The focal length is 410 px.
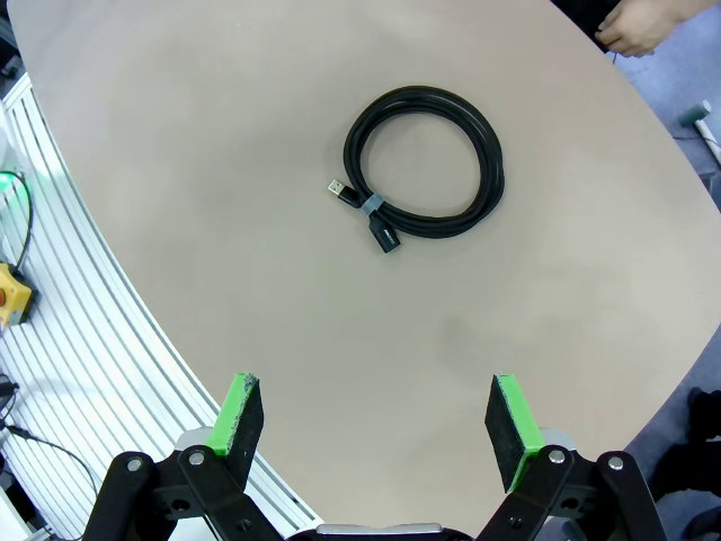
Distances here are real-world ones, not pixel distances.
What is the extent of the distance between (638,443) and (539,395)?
4.096 ft

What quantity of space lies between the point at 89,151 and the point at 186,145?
0.449ft

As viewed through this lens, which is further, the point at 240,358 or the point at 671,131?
the point at 671,131

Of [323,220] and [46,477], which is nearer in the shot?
[323,220]

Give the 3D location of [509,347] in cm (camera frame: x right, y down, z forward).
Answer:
(14.2, 6.4, 36.9)

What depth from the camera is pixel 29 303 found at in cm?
53.0

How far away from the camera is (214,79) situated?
1.277 ft

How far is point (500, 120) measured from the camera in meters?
0.380

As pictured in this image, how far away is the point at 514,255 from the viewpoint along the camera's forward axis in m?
0.373

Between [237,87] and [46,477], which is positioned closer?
[237,87]

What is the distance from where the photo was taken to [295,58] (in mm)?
388

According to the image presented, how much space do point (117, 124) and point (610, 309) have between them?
0.579 metres

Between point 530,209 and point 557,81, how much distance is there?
0.161m

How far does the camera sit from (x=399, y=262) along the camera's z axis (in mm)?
375

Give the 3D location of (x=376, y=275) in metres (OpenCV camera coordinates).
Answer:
(0.015, -0.004, 0.375)

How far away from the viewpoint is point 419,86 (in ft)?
1.211

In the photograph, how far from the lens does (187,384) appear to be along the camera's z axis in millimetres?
518
